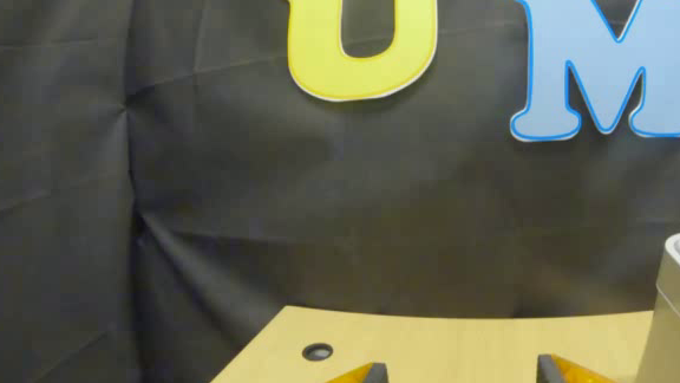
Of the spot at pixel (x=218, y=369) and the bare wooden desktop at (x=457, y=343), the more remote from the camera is the spot at pixel (x=218, y=369).
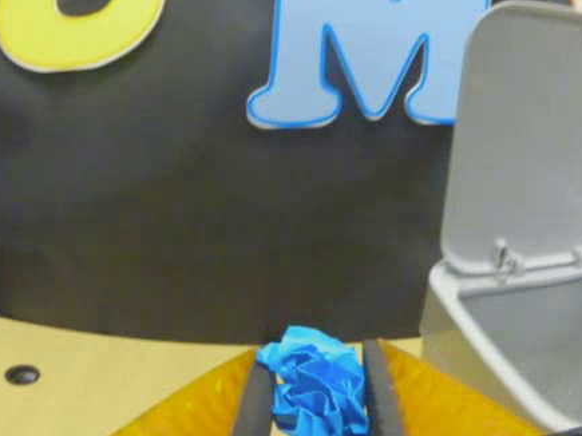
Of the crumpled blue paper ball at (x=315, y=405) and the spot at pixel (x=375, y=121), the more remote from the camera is the spot at pixel (x=375, y=121).
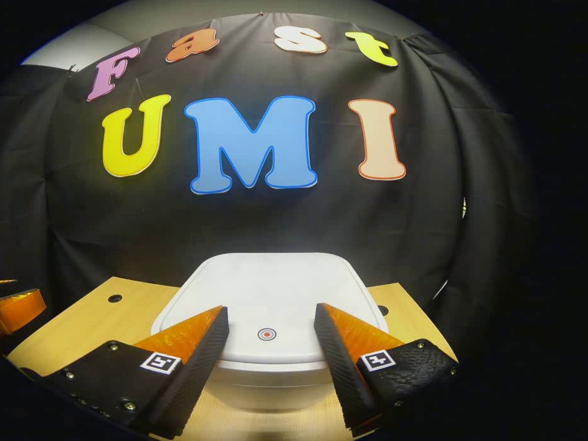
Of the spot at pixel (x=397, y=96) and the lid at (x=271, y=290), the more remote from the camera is the spot at pixel (x=397, y=96).
